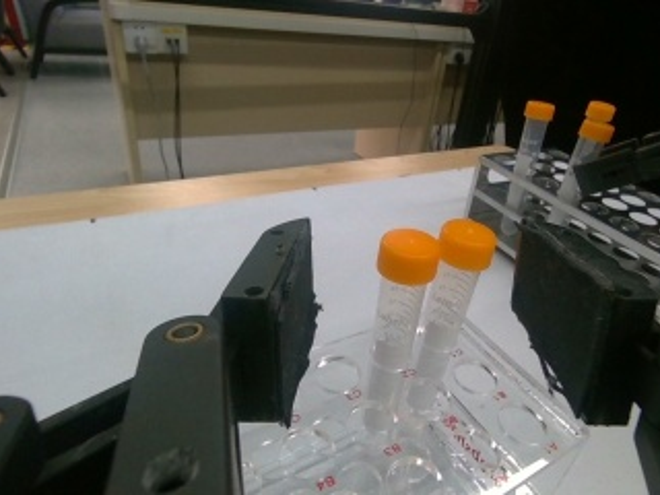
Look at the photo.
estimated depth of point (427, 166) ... 24 in
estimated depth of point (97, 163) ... 84 in
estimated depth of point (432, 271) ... 6 in
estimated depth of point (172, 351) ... 3 in
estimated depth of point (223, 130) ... 62 in
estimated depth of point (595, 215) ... 12 in
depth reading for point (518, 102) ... 56 in
